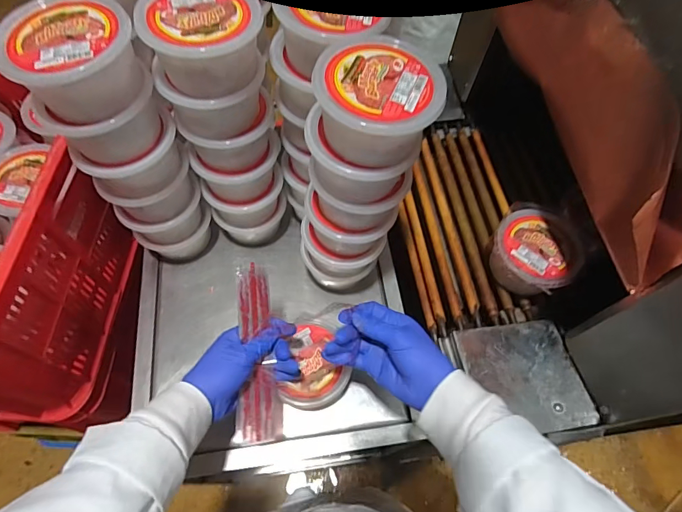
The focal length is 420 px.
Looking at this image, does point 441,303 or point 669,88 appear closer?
point 669,88

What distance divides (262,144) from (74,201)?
0.899ft

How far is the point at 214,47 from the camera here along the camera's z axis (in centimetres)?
39.3

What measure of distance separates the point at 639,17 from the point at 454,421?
418mm

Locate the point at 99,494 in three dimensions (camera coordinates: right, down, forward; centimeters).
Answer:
(-18.7, 18.5, 32.2)

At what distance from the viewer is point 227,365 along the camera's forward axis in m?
0.44

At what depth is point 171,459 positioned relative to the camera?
37.4cm

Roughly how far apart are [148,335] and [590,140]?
0.64m

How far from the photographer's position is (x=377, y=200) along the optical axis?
0.47m

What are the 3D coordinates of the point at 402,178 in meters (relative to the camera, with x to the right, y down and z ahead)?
(0.070, -0.088, 0.474)

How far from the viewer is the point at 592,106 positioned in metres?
0.44

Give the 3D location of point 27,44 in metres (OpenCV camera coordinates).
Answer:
(-0.280, -0.189, 0.371)

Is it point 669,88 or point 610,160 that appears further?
point 610,160

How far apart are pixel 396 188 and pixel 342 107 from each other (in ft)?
0.47

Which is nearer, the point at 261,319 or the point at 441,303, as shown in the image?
the point at 261,319

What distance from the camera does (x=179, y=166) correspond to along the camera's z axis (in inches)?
21.41

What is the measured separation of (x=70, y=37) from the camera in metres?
0.38

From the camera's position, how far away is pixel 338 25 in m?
0.41

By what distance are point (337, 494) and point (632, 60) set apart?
1.25 m

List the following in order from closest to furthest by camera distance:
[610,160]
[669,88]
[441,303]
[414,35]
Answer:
[669,88]
[610,160]
[441,303]
[414,35]

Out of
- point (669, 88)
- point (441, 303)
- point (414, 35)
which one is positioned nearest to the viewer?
point (669, 88)

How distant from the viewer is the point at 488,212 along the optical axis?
2.219 feet

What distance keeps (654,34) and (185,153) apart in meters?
0.52
